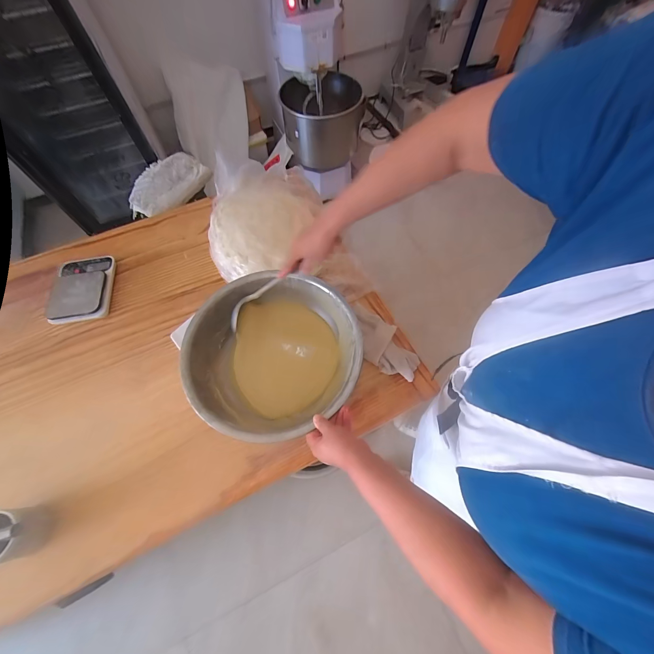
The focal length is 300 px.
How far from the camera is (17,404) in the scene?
60.2cm

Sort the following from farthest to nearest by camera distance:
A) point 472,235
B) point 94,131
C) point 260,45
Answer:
point 472,235 > point 260,45 > point 94,131

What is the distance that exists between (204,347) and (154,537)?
330 millimetres

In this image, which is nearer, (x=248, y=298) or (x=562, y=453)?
(x=562, y=453)

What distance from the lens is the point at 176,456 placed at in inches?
21.61

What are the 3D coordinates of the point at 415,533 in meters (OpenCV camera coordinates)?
(0.092, 0.214, 0.308)

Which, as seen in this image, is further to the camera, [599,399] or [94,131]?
[94,131]

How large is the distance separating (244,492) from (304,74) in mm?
1405

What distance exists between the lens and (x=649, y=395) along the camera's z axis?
17.0cm

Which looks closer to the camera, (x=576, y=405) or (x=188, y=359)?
(x=576, y=405)

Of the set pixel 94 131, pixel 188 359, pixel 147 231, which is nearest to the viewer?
pixel 188 359

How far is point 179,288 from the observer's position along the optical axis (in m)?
0.734

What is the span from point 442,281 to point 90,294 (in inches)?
60.89

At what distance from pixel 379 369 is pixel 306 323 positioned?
0.331m

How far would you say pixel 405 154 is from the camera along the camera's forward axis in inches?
14.18

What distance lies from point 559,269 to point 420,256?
1.428 meters

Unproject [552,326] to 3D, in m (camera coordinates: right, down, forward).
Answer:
(0.172, 0.000, 0.227)

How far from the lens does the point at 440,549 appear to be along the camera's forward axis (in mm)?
289

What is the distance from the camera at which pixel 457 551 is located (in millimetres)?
285

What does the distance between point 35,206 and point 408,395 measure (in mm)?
1873

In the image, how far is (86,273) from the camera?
68.7 cm

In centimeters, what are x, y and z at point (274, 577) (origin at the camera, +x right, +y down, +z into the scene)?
(-17.5, 83.2, 98.5)

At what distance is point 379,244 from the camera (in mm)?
1525
